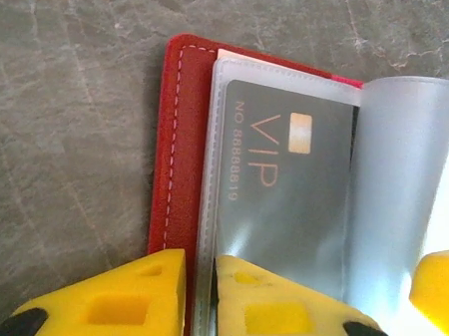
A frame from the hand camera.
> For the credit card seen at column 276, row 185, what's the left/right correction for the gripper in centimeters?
2 centimetres to the right
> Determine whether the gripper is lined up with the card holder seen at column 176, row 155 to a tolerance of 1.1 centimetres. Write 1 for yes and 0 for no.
0
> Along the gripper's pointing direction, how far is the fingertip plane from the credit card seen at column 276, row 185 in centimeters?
2 centimetres
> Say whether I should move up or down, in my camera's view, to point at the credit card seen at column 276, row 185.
up
